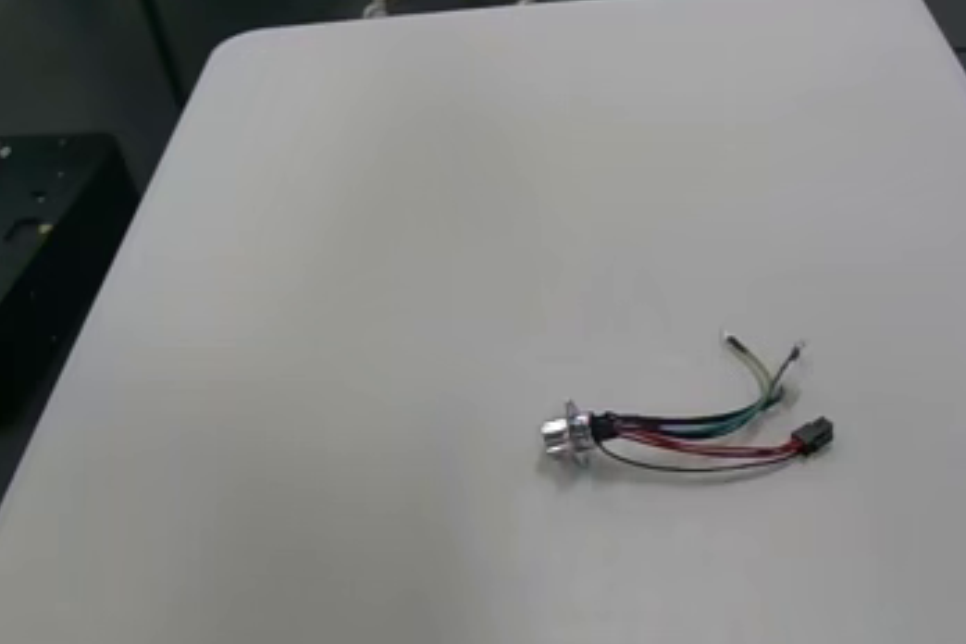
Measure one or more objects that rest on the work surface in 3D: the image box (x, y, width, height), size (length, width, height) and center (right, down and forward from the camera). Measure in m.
1. wire harness with connector: [541, 333, 292, 142], [0.169, 0.068, 0.025], [0.122, 0.056, 0.659] m

